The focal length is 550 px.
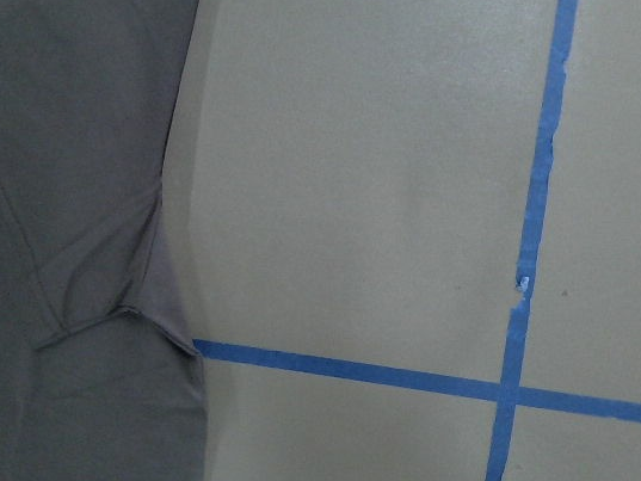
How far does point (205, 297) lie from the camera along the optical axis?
303mm

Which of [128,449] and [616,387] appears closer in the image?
[616,387]

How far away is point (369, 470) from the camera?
0.29m

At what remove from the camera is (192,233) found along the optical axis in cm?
30.3

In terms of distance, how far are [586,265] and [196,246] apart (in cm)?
20.7

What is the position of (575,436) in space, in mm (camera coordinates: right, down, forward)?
(134, 103, 286)

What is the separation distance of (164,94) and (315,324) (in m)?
0.15

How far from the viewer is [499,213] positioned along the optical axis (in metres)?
0.29

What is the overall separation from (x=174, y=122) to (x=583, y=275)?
0.23 meters

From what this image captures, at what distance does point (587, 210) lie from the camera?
0.28 m

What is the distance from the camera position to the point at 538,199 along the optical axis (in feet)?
0.94

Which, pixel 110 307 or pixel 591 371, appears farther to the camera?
pixel 110 307

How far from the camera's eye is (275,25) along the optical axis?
11.79 inches

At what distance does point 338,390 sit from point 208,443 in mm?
78

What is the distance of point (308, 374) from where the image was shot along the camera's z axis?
0.978 ft

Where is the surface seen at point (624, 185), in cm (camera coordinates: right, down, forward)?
(15.7, -2.8, 28.3)

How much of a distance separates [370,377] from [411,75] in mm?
162

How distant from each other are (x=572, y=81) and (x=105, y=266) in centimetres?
26.8

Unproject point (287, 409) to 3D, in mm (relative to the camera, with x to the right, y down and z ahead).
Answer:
(-18, 92, 299)

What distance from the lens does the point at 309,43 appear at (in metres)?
0.30
